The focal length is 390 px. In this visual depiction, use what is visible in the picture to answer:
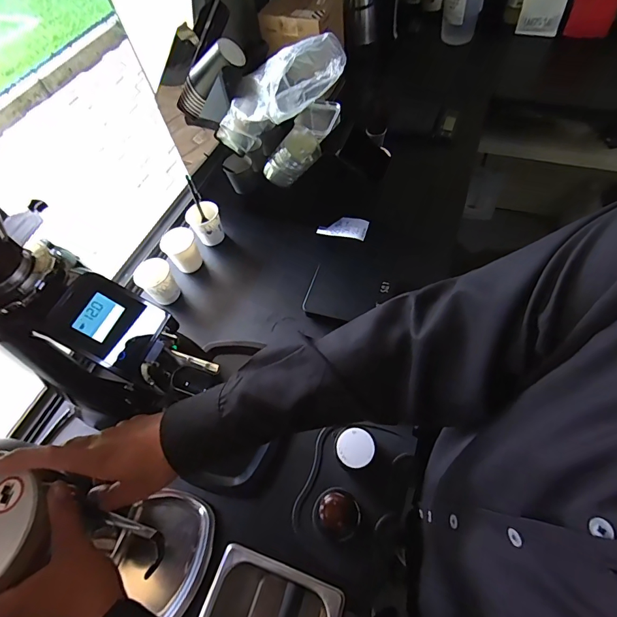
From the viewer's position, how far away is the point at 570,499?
0.760 ft

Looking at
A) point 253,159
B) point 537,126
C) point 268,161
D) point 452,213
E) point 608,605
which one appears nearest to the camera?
point 608,605

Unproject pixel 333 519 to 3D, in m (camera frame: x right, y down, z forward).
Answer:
(0.032, 0.258, 0.503)

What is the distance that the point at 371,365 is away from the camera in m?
0.371

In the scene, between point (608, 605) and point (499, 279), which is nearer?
point (608, 605)

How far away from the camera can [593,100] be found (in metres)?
1.176

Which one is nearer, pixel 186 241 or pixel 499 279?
pixel 499 279

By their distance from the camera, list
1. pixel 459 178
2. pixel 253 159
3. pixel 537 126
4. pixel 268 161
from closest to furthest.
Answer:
pixel 268 161 < pixel 253 159 < pixel 537 126 < pixel 459 178

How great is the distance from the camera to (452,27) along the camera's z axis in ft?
3.932

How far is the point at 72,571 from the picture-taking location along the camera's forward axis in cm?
37.5

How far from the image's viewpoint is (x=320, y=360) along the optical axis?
0.388m

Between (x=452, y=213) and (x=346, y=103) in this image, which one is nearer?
(x=346, y=103)

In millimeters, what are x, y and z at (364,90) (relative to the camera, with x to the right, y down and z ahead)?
(179, -693, 1191)

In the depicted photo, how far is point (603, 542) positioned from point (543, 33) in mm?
1607

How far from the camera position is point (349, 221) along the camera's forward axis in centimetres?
86.7

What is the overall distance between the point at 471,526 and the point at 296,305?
0.501 meters

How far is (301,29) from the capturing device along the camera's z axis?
903 millimetres

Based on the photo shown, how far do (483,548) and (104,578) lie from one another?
13.30 inches

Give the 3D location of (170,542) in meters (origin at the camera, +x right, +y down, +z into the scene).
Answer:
(-0.231, 0.391, 0.699)

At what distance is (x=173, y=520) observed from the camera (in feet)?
2.264

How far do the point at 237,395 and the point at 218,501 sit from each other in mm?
309

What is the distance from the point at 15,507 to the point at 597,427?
0.463 metres

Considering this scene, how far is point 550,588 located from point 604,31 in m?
1.675
